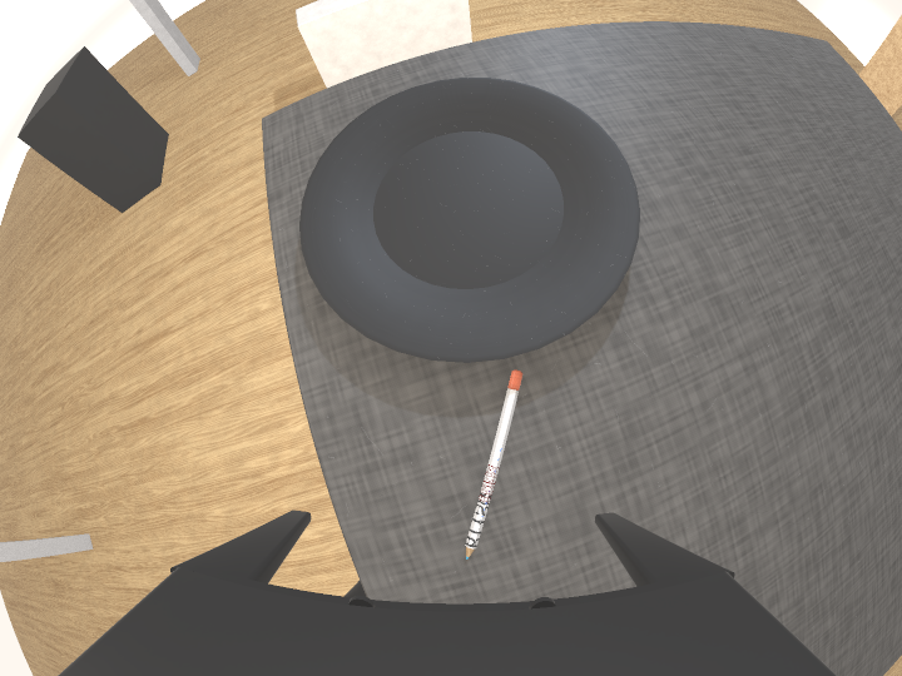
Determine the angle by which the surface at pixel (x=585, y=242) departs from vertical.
70°

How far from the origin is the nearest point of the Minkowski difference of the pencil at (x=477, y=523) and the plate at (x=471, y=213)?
17mm

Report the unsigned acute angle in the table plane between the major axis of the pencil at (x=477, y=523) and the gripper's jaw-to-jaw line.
76°

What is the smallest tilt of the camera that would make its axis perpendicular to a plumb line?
75°

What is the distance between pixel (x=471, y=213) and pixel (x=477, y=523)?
206mm

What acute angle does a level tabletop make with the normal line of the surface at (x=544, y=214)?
90°

